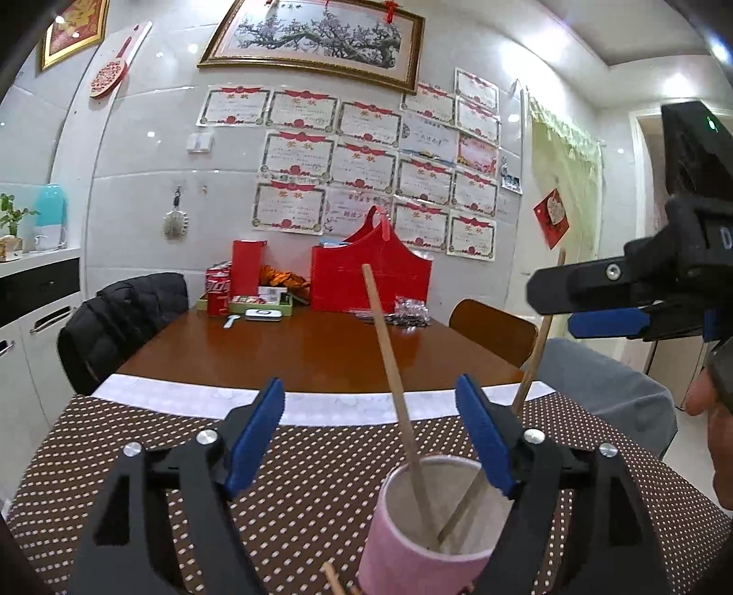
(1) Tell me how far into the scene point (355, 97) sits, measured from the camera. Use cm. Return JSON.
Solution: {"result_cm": 91.5}
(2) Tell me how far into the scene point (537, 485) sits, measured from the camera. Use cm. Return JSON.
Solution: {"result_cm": 5.2}
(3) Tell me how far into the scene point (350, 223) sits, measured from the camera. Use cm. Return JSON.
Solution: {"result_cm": 104.6}
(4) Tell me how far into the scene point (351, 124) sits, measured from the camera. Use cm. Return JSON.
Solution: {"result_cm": 94.5}
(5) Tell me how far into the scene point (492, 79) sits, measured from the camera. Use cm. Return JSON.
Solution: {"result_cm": 103.7}
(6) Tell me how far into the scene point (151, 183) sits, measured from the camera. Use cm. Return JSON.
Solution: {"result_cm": 76.8}
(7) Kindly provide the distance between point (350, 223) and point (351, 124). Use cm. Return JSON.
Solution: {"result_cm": 41.2}
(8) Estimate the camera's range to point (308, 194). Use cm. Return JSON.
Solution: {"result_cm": 97.3}
